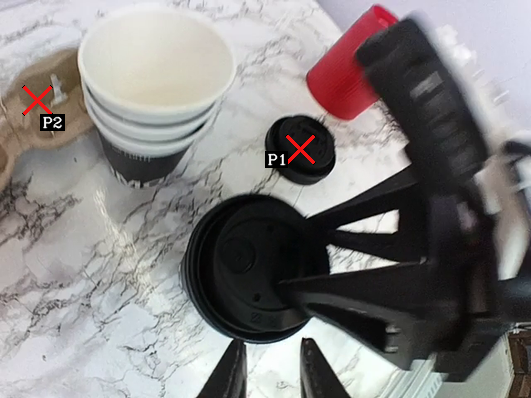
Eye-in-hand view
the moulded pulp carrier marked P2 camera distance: 195 mm
